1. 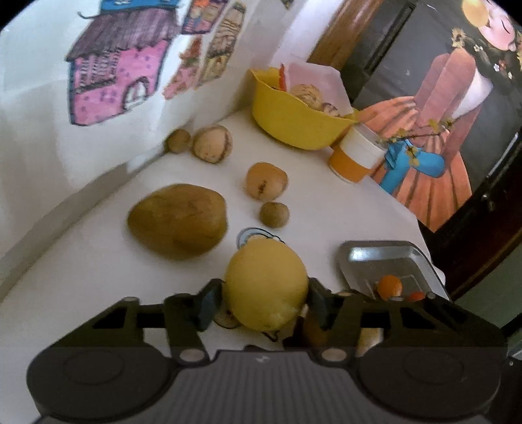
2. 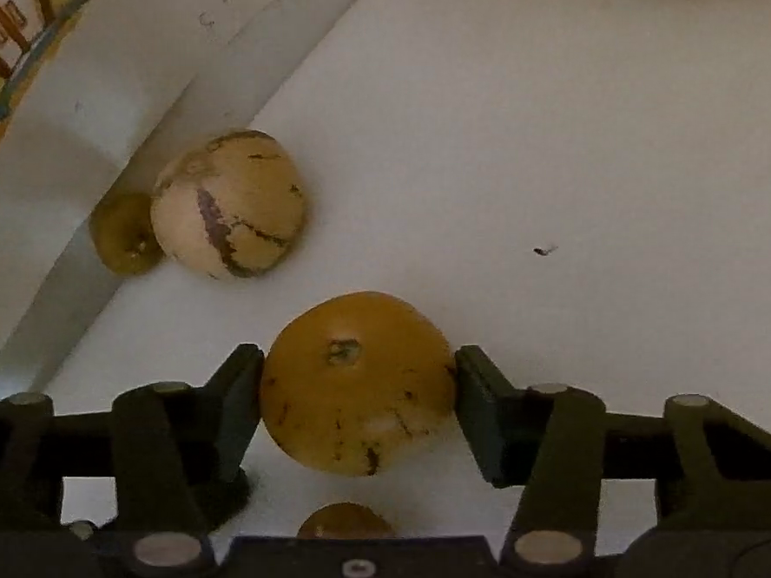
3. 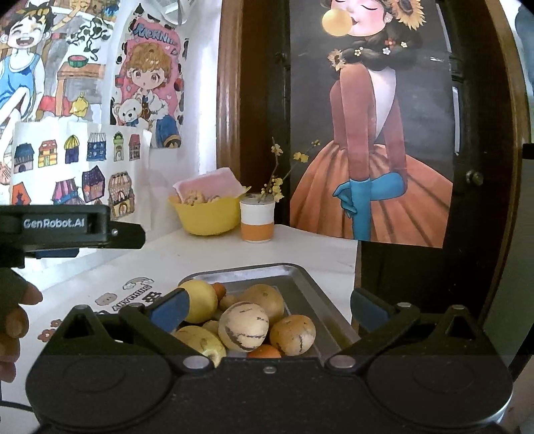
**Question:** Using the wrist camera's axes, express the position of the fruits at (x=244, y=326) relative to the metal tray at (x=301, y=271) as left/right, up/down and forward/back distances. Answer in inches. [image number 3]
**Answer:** left by 2.9 inches, down by 0.7 inches and back by 7.6 inches

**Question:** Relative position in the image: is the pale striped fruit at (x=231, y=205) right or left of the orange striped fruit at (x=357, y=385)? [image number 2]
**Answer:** left

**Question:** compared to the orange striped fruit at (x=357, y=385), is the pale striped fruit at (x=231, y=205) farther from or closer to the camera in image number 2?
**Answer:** farther

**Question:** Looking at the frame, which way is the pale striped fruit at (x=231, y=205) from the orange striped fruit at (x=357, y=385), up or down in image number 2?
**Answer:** up

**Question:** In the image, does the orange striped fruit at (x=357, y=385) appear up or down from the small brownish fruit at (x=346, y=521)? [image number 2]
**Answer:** up

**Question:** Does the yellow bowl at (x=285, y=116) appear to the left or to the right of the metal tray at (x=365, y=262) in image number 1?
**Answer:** left

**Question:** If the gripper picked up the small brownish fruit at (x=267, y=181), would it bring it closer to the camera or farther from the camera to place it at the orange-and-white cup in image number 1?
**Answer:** farther

